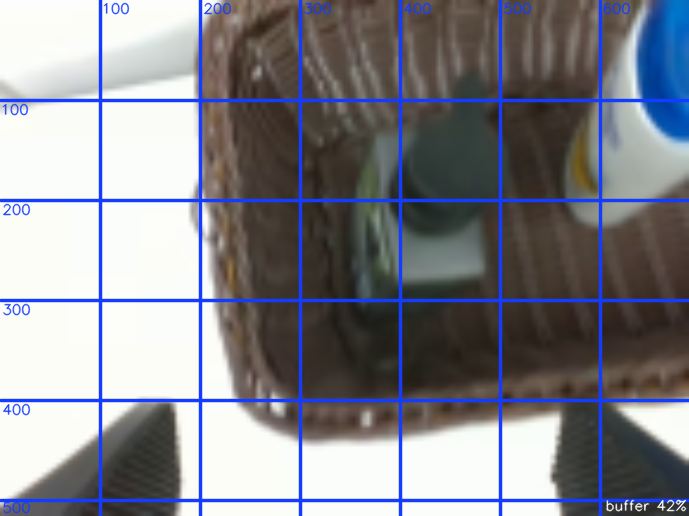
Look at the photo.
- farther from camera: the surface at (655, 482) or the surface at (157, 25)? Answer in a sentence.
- I think the surface at (157, 25).
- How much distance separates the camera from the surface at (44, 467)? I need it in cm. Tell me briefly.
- 33.4 centimetres from the camera.
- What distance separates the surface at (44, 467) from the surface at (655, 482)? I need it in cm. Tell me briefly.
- About 32.4 centimetres.
